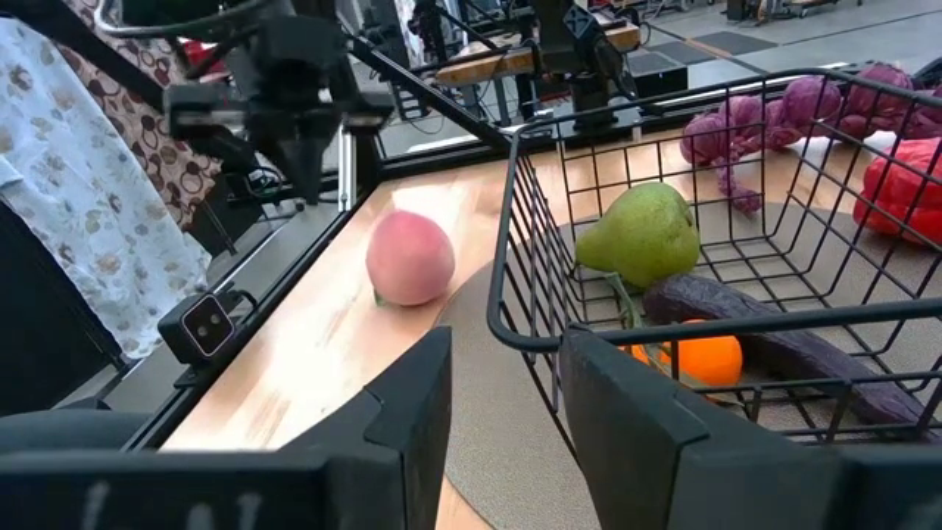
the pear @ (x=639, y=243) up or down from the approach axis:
down
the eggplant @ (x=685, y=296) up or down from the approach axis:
down
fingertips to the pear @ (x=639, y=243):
0.256 meters
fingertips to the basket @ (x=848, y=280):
0.331 meters
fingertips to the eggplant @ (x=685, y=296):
0.222 meters
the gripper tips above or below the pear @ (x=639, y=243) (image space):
below
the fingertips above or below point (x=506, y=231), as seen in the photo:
below
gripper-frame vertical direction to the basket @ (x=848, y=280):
down
